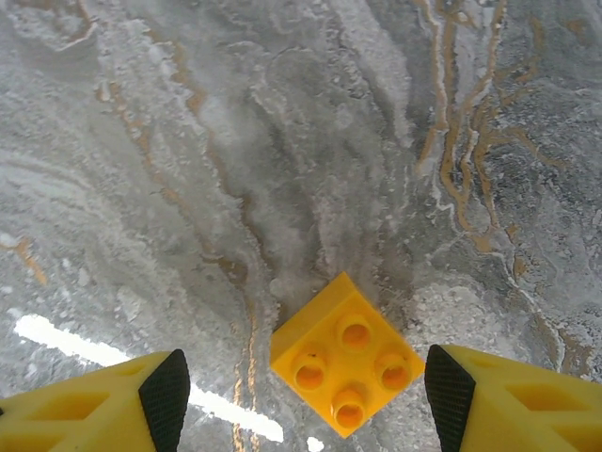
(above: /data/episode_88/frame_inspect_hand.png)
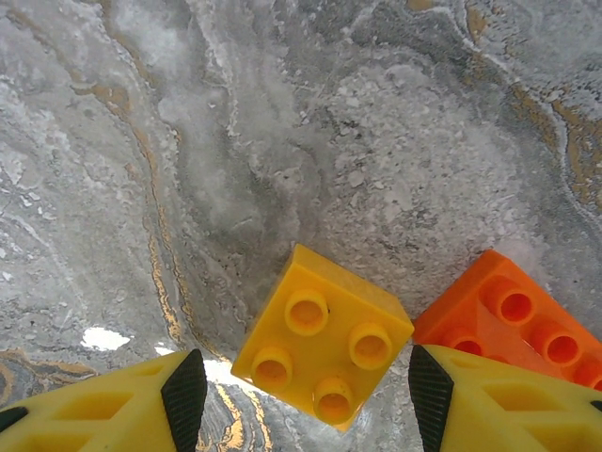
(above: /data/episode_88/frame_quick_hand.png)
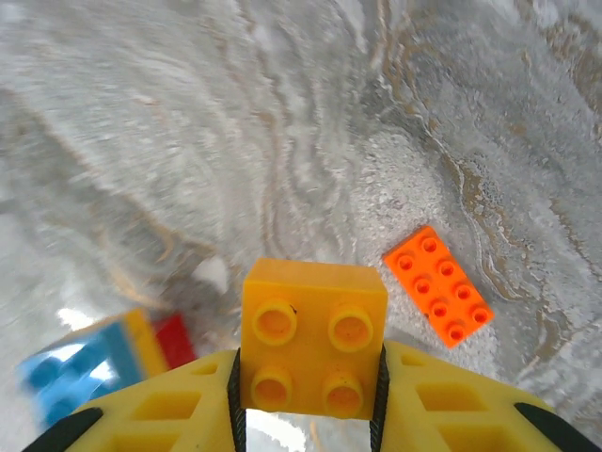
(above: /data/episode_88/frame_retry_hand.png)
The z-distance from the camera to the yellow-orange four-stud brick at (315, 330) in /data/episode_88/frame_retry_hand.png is 8 cm.
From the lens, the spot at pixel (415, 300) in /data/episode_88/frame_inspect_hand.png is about 12 cm away.
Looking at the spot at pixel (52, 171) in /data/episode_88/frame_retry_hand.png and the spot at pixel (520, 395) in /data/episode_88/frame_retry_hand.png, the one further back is the spot at pixel (52, 171) in /data/episode_88/frame_retry_hand.png.
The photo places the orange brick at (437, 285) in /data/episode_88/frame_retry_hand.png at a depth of 20 cm.
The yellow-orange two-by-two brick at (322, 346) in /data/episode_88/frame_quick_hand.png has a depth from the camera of 8 cm.
